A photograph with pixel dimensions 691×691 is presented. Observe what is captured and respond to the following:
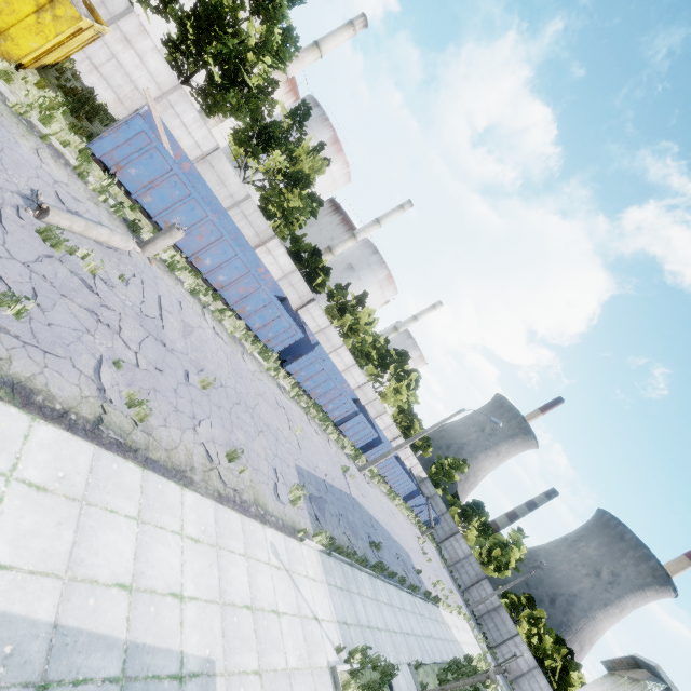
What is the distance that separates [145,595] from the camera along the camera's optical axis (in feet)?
16.6

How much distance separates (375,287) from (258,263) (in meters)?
46.2

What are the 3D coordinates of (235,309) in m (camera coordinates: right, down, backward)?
(-5.44, -1.80, -17.16)

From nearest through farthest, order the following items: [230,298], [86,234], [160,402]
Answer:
1. [160,402]
2. [86,234]
3. [230,298]

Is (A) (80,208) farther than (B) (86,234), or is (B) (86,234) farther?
(A) (80,208)

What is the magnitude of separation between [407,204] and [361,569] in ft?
187

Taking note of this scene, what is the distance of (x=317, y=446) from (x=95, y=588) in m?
14.4

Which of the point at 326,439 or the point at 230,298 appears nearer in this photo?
the point at 230,298

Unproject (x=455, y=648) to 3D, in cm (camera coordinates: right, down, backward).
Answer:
(709, 1959, -2234)

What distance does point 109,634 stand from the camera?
4340 millimetres

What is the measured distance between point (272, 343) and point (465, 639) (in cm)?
2878

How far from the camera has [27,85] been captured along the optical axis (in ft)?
34.6

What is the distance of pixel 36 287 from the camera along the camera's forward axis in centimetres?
634

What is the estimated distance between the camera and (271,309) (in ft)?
58.6

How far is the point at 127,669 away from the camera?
4.31 metres

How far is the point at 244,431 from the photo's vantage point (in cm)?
1121

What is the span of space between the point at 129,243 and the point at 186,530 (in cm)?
813

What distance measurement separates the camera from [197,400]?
31.2ft

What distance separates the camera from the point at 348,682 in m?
8.14

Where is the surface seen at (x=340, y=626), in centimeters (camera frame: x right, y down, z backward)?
(-14, 808, -993)

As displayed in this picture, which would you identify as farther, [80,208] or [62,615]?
[80,208]

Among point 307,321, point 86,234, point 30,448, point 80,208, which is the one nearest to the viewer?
point 30,448

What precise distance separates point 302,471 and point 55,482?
10.3 metres
